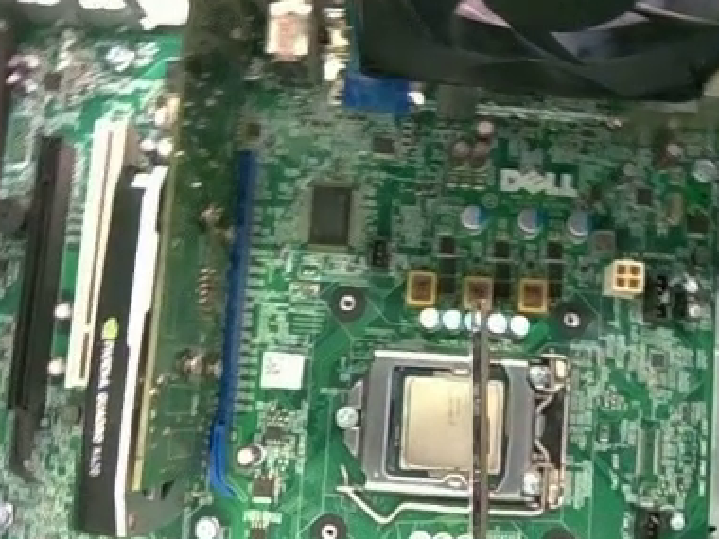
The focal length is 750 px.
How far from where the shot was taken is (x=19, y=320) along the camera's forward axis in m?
0.248

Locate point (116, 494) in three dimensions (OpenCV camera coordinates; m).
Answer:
(-0.056, 0.052, 0.176)

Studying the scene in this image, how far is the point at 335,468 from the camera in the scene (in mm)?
242

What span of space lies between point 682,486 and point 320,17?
19.3 centimetres

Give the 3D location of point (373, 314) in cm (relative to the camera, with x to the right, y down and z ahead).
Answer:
(0.5, 1.5, 25.0)

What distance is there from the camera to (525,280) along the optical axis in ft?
0.796

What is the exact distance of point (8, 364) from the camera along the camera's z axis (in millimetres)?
253

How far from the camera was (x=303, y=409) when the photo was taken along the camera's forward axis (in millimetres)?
246

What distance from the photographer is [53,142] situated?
0.850 feet

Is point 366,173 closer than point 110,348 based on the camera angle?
No

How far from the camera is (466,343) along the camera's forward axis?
24.5 centimetres

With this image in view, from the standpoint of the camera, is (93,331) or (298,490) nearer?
(93,331)

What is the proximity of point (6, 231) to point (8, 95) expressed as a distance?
49 mm

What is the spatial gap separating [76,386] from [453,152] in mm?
142

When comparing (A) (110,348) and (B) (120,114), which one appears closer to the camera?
(A) (110,348)

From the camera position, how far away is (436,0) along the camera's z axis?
7.32 inches

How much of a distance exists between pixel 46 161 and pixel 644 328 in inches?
8.04

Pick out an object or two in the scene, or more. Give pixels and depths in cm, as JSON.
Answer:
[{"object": "processor socket", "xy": [456, 430], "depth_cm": 23.6}]
